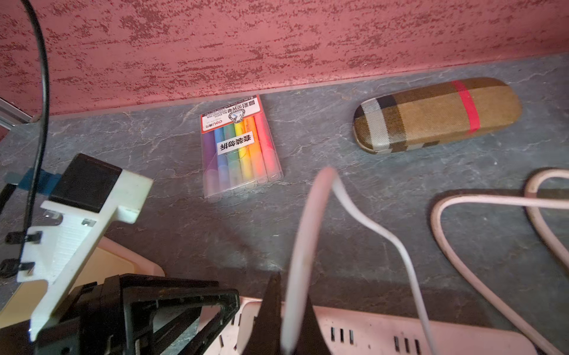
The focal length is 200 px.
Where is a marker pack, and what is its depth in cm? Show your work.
Location: (240, 147)
Endpoints: (202, 158), (271, 136)
Span in pixels = sqrt((271 - 202)^2 + (158 - 136)^2) = 72 px
Actual span: about 9.5 cm
Distance = focal length * actual span / span in pixels = 200 * 9.5 / 72 = 26.4 cm
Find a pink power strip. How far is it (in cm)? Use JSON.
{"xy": [400, 335], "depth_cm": 13.8}
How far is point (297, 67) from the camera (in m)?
0.318
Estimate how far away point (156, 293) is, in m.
0.118
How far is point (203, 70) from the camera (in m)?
0.333
